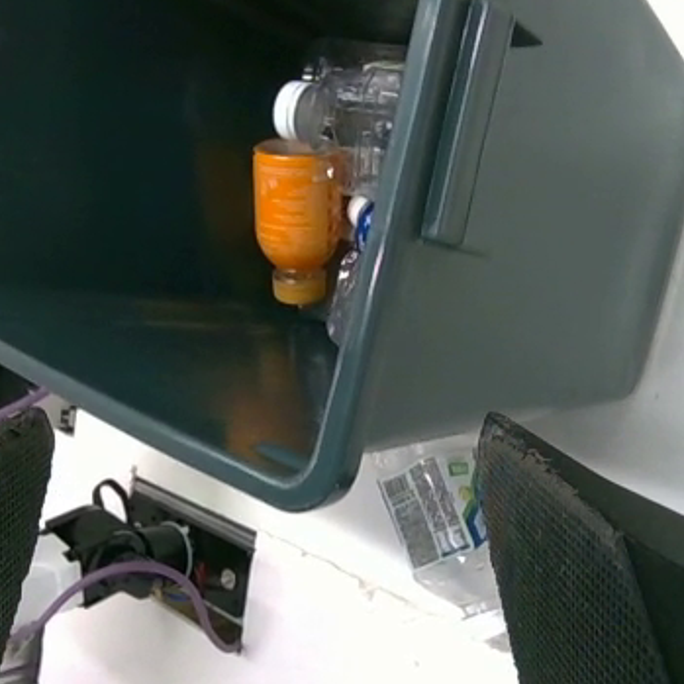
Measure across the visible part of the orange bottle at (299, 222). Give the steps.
Actual size ≈ 12.2 cm
Edge pixels: (299, 144), (299, 306)
Size in pixels = 306 - 144 = 162 px
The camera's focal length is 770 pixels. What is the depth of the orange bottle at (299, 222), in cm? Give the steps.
Distance from the camera = focal length * actual size / size in pixels = 770 * 12.2 / 162 = 58.0 cm
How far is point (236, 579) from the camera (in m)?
0.745
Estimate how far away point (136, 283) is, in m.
0.526
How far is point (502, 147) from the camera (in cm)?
27.1
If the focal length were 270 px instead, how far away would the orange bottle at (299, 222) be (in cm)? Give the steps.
Distance from the camera = focal length * actual size / size in pixels = 270 * 12.2 / 162 = 20.3 cm
